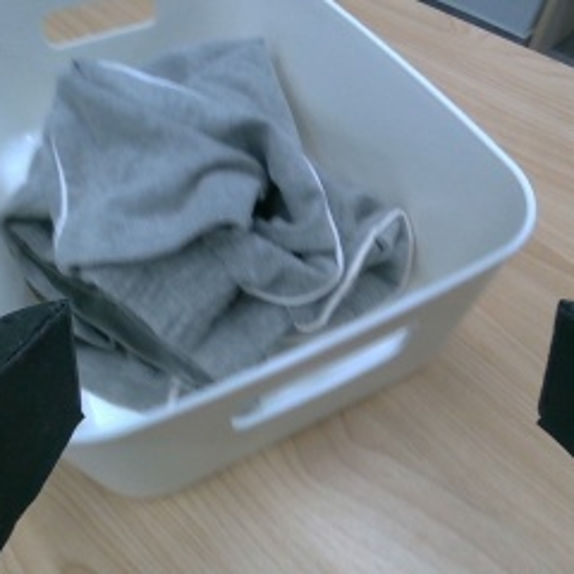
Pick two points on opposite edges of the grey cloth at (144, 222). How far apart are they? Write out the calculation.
Actual span ~ 15.4 cm
Opposite edges: (27, 278), (301, 148)
Apparent span = sqrt((301 - 27)**2 + (278 - 148)**2) = 303 px
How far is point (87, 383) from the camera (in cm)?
24.6
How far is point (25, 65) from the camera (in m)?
0.314
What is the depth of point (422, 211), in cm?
25.0
